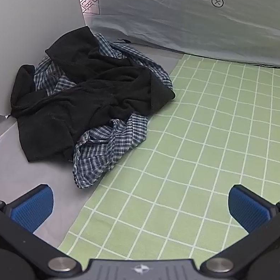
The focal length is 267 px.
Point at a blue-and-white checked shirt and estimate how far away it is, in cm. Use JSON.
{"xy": [105, 149], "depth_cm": 44.9}
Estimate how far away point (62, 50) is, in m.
0.575
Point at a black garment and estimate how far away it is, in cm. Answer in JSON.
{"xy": [83, 92], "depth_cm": 51.9}
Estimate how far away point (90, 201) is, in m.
0.385
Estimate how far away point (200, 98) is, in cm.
55.3
